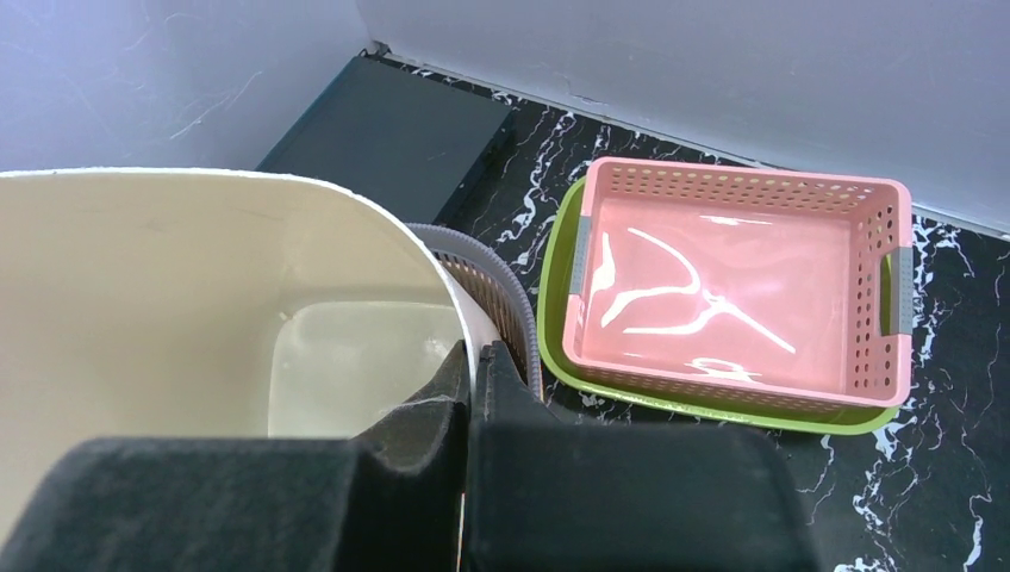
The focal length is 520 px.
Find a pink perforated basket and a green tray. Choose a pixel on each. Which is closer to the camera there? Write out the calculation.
Pink perforated basket: at (741, 288), depth: about 55.8 cm
Green tray: at (856, 420), depth: about 46.7 cm
Depths: 46.7 < 55.8
Closer to the camera: green tray
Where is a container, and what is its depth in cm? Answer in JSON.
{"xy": [229, 306], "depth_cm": 20.8}
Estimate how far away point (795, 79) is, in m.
0.592
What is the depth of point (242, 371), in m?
0.230
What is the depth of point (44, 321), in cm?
16.5
